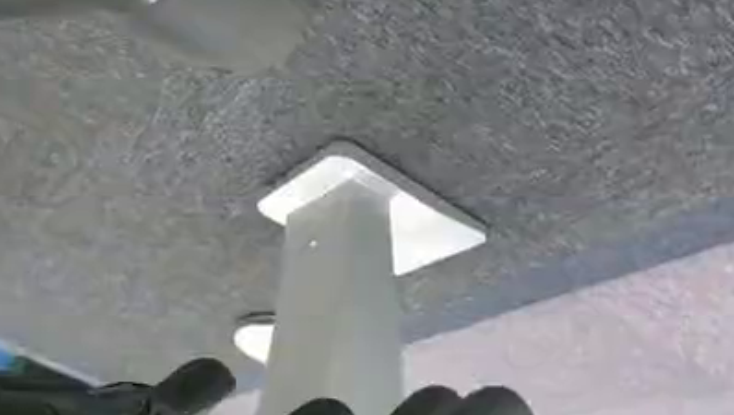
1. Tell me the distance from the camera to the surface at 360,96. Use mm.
1060 mm
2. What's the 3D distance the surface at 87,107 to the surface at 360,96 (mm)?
450 mm
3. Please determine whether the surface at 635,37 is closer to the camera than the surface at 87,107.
Yes
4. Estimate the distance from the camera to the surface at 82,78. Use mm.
1154 mm
